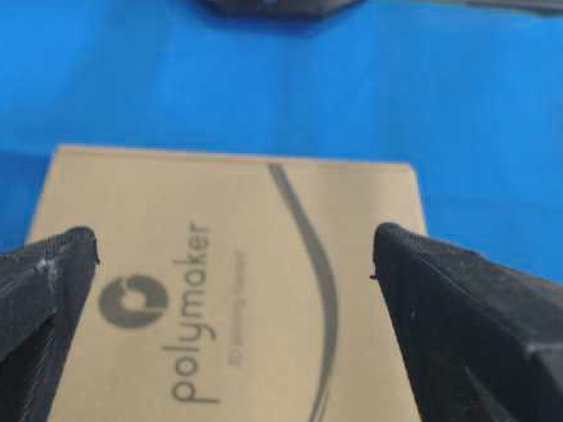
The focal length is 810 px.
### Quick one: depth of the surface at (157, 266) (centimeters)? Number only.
37.6

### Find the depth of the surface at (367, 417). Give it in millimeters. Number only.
334

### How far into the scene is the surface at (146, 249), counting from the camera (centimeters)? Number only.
38.3

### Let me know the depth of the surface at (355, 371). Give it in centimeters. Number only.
34.7

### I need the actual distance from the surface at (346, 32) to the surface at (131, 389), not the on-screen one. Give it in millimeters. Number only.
367

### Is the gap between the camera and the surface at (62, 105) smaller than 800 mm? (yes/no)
Yes.

